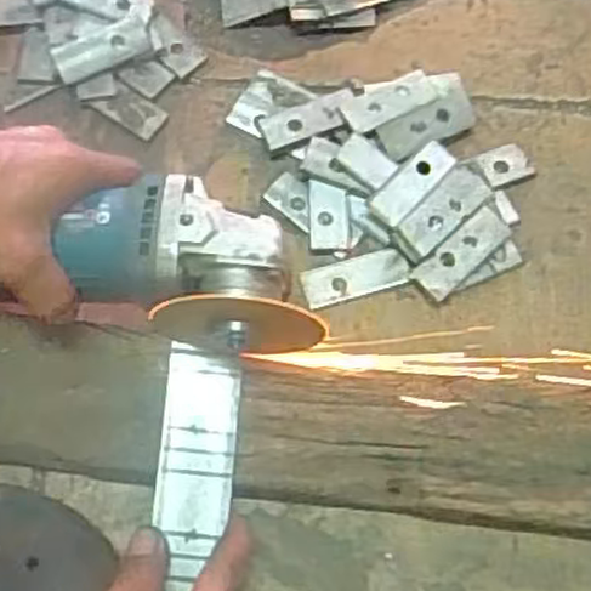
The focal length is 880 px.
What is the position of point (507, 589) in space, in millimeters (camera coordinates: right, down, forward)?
(116, 161, 498)

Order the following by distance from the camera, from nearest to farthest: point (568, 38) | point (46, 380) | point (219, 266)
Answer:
point (219, 266) → point (46, 380) → point (568, 38)

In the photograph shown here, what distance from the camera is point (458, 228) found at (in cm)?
54.5

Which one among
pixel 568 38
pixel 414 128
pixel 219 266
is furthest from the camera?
pixel 568 38

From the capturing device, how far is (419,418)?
19.04 inches

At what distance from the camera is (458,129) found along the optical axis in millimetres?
582

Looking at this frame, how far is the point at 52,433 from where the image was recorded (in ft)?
1.54

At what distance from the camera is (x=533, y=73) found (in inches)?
24.24

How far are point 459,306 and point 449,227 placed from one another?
49mm

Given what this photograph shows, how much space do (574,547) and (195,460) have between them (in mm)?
218

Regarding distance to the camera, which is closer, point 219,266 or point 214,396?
point 219,266

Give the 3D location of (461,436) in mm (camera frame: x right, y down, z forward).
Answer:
(89, 76, 484)

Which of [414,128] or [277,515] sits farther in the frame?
[414,128]

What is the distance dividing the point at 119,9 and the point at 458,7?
9.50 inches

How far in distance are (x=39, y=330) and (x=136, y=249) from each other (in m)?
0.09

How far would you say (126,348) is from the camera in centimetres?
47.9

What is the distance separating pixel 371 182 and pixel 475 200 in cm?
6.4

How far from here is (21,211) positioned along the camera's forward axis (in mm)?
416

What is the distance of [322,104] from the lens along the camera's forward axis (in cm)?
57.5

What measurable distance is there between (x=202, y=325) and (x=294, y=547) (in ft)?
0.46

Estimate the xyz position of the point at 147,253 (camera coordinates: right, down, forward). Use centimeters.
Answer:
(-7.3, -2.1, 42.4)

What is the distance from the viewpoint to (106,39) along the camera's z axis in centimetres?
57.2

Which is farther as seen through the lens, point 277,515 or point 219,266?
point 277,515
